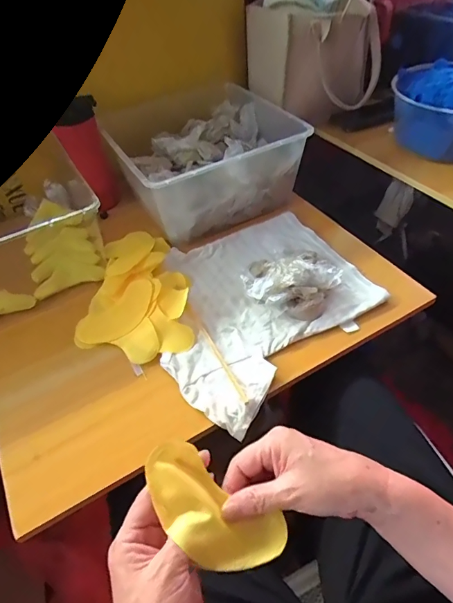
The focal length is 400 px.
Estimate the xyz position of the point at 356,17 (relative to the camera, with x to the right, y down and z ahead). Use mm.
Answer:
(225, -492, 699)

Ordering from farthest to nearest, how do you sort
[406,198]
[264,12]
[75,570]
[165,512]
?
1. [406,198]
2. [264,12]
3. [75,570]
4. [165,512]

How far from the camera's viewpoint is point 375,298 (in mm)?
575

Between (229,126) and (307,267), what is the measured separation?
40.3 centimetres

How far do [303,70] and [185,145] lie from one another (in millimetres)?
270

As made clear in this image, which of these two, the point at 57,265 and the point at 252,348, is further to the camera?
the point at 57,265

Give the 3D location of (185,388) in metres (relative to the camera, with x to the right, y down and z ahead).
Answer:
(-0.051, 0.109, 0.505)

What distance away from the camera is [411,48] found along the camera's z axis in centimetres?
95.6

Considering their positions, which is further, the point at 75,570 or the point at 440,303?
the point at 440,303

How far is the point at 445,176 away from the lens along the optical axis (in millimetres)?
690

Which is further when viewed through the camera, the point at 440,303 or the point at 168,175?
the point at 440,303

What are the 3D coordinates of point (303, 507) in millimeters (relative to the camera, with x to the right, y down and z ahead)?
(58, 155, 304)

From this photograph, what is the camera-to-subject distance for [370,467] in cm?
31.5

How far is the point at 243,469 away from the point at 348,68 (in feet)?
2.605

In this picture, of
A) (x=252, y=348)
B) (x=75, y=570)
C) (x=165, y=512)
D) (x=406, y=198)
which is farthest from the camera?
(x=406, y=198)

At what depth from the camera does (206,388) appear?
1.641ft

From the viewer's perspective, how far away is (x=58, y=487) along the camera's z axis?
43.5 cm

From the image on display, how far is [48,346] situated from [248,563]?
0.403 meters

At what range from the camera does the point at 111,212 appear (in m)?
0.791

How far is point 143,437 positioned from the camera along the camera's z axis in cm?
47.4

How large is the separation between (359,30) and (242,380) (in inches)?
26.16

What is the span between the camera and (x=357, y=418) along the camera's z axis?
53.8cm

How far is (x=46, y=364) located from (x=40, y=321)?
0.078m
